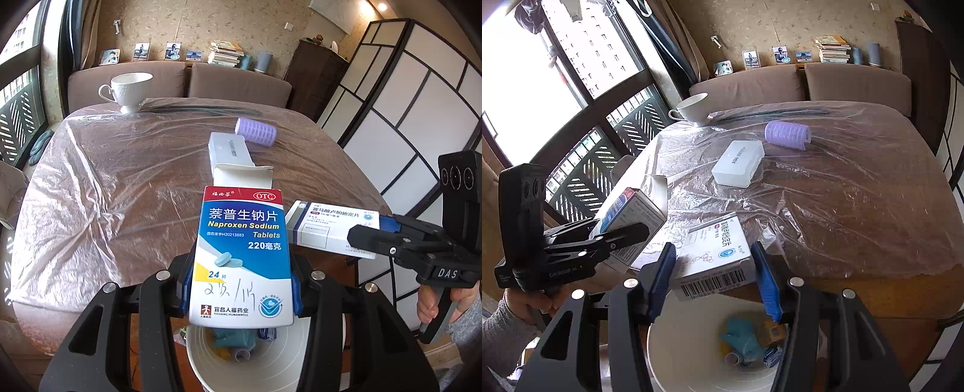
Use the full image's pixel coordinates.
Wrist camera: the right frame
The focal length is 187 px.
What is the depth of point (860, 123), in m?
0.25
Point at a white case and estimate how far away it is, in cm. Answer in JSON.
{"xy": [738, 163], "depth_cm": 25.6}
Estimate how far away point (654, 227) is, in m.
0.16
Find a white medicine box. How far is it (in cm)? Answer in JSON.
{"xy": [714, 256], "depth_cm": 10.4}
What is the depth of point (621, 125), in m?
1.25
